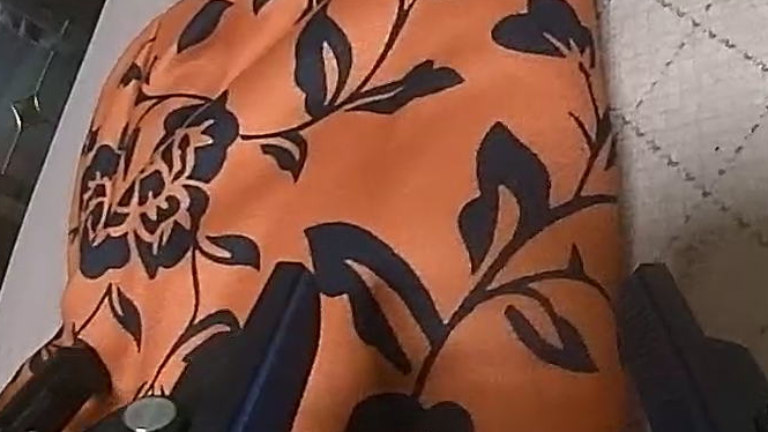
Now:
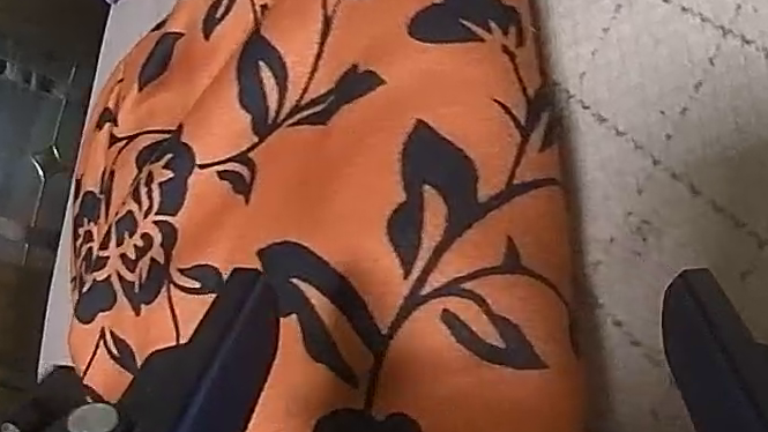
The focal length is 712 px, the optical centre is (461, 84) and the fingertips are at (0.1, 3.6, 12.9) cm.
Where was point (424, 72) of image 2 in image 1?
[505, 77]
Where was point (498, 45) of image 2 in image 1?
[576, 62]
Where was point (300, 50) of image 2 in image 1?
[370, 37]
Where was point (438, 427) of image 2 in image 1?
[490, 419]
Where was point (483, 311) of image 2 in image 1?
[546, 311]
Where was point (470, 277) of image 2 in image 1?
[536, 278]
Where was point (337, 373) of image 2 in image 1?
[388, 358]
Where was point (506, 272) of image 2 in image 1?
[569, 277]
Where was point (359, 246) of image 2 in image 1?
[425, 235]
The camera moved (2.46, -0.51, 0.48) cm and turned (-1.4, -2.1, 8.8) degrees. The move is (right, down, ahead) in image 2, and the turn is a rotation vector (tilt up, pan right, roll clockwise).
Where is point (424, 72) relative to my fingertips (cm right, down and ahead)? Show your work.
Same point in image 1: (505, 77)
Lens distortion: small
With the camera's turn undone = (505, 77) rotated by (1.4, 2.1, -8.8) degrees = (528, 51)
Shift in x = 528 − 424 = 104 px
Pixels from centre = 528 − 461 = 67 px
Depth = (focal length × move right − pixels from centre × move ahead) ÷ shift = (712 × 2.46 − 67 × 0.48) ÷ 104 = (1751.52 − 32.16) ÷ 104 = 1719.36 ÷ 104 = 16.5 cm
Right of the camera = (x − centre x) × depth ÷ focal length = (424 − 461) × 16.5 ÷ 712 = -0.9 cm
Down from the camera = (y − centre y) × depth ÷ focal length = (72 − 84) × 16.5 ÷ 712 = -0.3 cm
From the fingertips = (right, down, depth) − fingertips = (-0.9, -0.3, 16.5) − (0.1, 3.6, 12.9) = (-1.0, -3.9, 3.6) cm
Between the fingers? no
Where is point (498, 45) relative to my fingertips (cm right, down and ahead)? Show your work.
Same point in image 1: (576, 62)
Lens distortion: small
With the camera's turn undone = (576, 62) rotated by (1.4, 2.1, -8.8) degrees = (597, 25)
Shift in x = 597 − 498 = 99 px
Pixels from centre = 597 − 461 = 136 px
Depth = (focal length × move right − pixels from centre × move ahead) ÷ shift = (712 × 2.46 − 136 × 0.48) ÷ 99 = (1751.52 − 65.28) ÷ 99 = 1686.24 ÷ 99 = 17.0 cm
Right of the camera = (x − centre x) × depth ÷ focal length = (498 − 461) × 17.0 ÷ 712 = 0.9 cm
Down from the camera = (y − centre y) × depth ÷ focal length = (45 − 84) × 17.0 ÷ 712 = -0.9 cm
From the fingertips = (right, down, depth) − fingertips = (0.9, -0.9, 17.0) − (0.1, 3.6, 12.9) = (0.8, -4.5, 4.1) cm
Between the fingers? no
